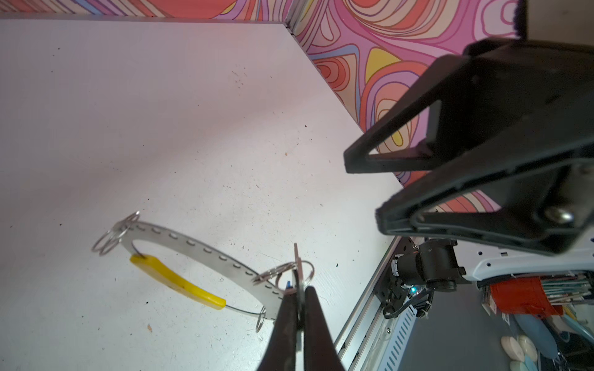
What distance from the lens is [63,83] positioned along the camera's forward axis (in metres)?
0.324

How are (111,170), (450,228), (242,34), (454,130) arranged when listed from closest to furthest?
(450,228) → (454,130) → (111,170) → (242,34)

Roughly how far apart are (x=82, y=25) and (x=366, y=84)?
2.262ft

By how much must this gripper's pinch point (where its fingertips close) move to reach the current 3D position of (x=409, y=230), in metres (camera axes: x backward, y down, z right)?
(0.000, -0.030, 0.051)

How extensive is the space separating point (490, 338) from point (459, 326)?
13.4 cm

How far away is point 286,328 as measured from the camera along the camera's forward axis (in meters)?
0.069

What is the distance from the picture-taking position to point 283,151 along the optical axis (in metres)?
0.483

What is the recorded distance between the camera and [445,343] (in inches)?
18.96

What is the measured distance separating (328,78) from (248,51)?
31.7 centimetres

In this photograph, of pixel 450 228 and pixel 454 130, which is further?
pixel 454 130

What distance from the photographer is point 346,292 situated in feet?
1.360

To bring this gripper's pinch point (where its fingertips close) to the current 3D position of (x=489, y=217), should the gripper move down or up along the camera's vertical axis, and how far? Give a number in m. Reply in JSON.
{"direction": "up", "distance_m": 0.036}

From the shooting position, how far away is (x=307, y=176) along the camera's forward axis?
0.487m

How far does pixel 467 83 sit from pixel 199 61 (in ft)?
1.710

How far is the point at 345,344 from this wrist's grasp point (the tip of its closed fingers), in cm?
36.6

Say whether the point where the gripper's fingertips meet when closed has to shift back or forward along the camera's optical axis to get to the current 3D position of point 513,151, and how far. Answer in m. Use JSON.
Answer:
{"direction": "back", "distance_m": 0.025}

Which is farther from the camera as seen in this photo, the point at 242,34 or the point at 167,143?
the point at 242,34

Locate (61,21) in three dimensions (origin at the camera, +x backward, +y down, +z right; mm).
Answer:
(-360, -260, -413)

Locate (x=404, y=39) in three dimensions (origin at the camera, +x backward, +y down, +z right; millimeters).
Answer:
(-566, -364, 289)

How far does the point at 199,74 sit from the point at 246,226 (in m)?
0.333

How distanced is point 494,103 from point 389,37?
615mm

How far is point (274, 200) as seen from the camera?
42.1cm

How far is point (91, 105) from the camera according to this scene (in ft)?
1.083

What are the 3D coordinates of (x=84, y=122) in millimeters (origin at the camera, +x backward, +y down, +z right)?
(-316, -85, -327)

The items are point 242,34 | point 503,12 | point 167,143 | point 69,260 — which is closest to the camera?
point 69,260

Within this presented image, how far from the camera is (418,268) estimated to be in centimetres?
41.5

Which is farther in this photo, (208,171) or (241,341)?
(208,171)
